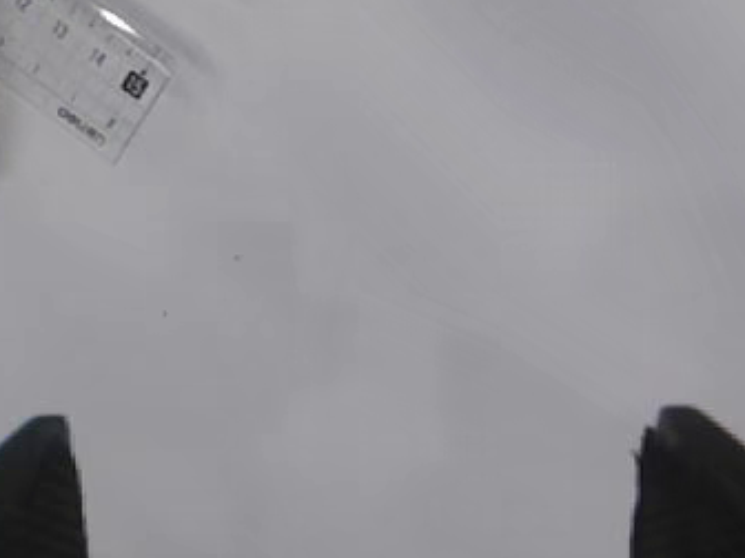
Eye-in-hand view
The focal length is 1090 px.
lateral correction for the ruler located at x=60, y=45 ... left
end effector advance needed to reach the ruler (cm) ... 13.4
